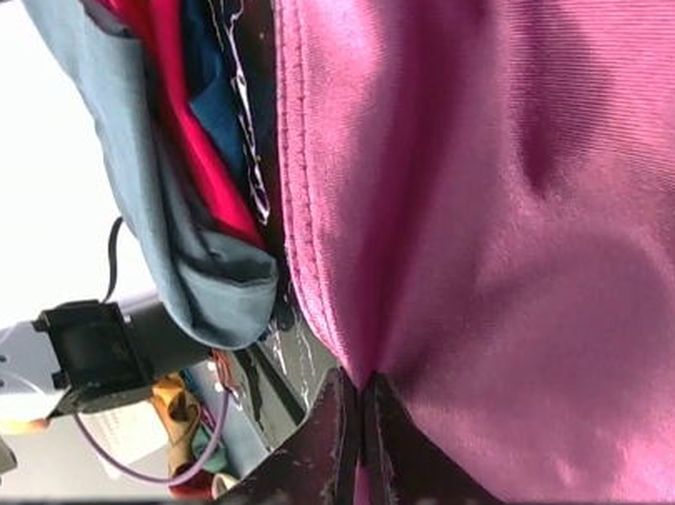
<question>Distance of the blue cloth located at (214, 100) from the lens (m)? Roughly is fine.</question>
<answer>0.31 m.</answer>
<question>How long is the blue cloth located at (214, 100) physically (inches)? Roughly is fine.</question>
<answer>4 in.</answer>
